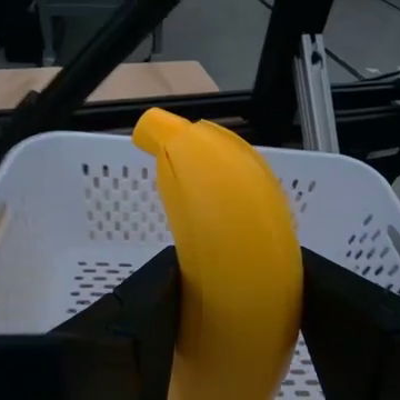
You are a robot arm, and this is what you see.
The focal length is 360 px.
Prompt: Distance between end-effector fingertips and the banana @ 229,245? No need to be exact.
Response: It measures 3 centimetres.

